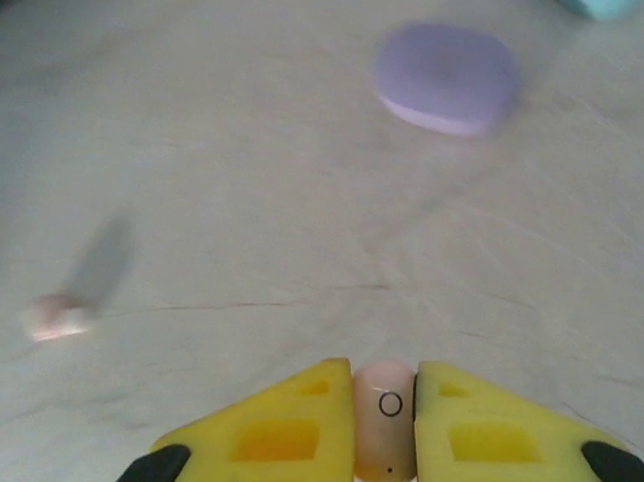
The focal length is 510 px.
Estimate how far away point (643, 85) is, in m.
0.212
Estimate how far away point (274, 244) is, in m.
0.233
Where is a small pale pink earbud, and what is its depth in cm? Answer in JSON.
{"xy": [385, 437], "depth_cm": 8.7}
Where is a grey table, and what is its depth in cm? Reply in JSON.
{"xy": [291, 183], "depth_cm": 23.7}
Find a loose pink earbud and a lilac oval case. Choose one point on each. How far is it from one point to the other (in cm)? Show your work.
Loose pink earbud: at (56, 317), depth ≈ 23.8 cm
Lilac oval case: at (445, 78), depth ≈ 20.3 cm
Difference across the image ≈ 20.5 cm
Depth difference = 23.8 - 20.3 = 3.5 cm
Distance = √(difference across the image² + depth difference²) = √(20.5² + 3.5²) = 20.8 cm
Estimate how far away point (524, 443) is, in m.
0.068
